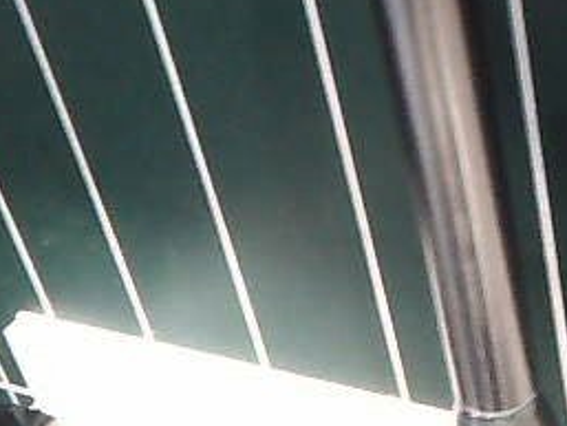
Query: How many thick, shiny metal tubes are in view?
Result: One
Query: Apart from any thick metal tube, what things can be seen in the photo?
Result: There are several thin, pale rods and a glaring white, slab-like shape.
Query: So how far away from us is the spot at pixel column 431, row 402 in this picture? Give it in centimeters.
Result: Roughly 43.4 centimeters.
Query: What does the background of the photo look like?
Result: The background is a plain, dark green area.
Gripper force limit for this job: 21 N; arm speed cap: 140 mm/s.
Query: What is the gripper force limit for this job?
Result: 21 N
